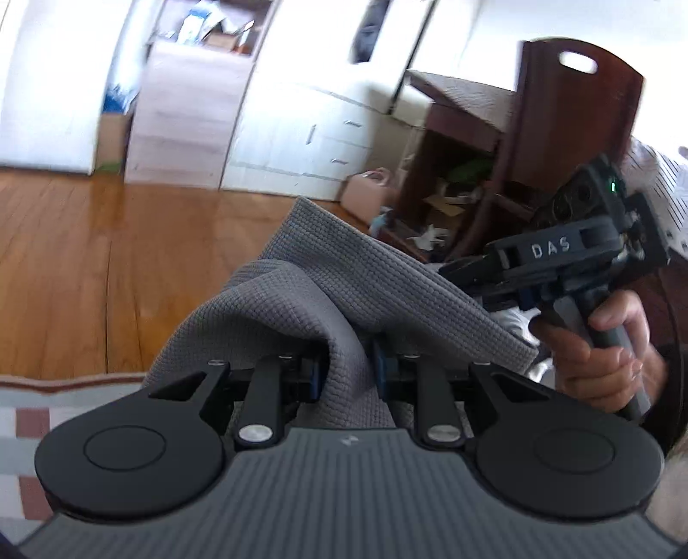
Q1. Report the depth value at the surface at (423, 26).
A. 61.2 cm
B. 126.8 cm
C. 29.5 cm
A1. B

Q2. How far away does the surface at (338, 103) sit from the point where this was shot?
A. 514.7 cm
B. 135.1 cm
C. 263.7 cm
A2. B

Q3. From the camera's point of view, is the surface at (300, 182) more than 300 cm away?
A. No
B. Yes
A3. A

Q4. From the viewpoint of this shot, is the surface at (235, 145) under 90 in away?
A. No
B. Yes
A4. B

